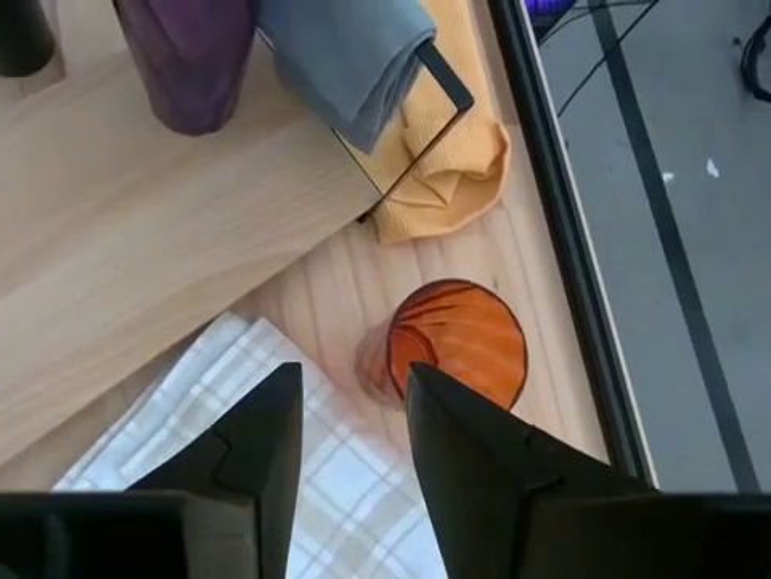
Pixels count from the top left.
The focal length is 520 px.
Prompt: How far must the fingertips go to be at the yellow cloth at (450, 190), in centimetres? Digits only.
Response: 36.0

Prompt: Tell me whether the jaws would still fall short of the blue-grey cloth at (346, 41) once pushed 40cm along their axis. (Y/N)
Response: N

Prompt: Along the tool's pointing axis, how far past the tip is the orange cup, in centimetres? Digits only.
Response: 24.7

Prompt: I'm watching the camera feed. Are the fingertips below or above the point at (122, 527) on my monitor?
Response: above

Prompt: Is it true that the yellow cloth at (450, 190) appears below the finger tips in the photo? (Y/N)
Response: N

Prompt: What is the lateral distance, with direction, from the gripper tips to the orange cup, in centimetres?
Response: right by 9.1

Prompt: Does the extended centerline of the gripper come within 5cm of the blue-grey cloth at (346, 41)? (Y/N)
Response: N

